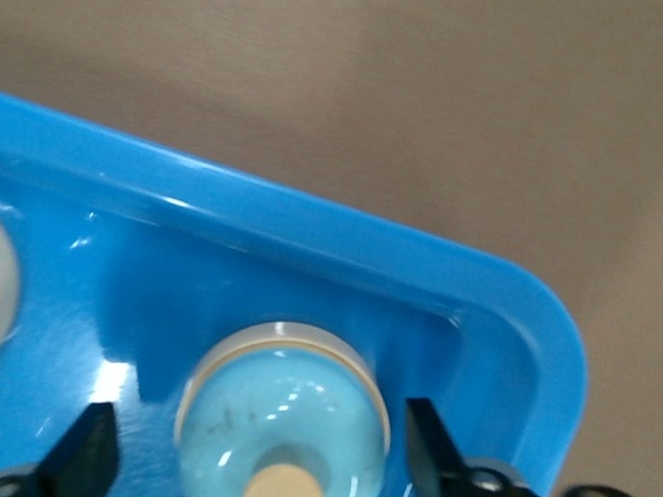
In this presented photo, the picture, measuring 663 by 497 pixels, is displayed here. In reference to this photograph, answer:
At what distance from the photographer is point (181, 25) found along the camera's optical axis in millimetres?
151

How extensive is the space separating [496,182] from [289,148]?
6.6cm

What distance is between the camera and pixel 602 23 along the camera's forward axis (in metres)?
0.161

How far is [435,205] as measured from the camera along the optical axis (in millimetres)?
167

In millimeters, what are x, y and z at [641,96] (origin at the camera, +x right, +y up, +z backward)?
(96, 47, -166)

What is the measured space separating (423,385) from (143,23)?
0.465 feet

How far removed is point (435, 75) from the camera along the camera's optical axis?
0.525 ft

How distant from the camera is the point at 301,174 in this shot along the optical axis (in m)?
0.162

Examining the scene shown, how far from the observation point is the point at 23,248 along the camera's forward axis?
0.155m

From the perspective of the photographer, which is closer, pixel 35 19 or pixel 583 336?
pixel 35 19

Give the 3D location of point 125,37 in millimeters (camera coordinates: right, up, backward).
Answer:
(-62, 64, -150)

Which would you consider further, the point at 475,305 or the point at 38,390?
the point at 38,390

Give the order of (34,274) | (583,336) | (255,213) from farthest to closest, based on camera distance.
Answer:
(583,336), (34,274), (255,213)

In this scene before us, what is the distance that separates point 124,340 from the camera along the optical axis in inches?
6.43

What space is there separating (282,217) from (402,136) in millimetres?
53

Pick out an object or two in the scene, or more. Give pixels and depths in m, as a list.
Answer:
- blue bell [281, 429]: 0.131 m

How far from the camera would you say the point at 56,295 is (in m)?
0.159
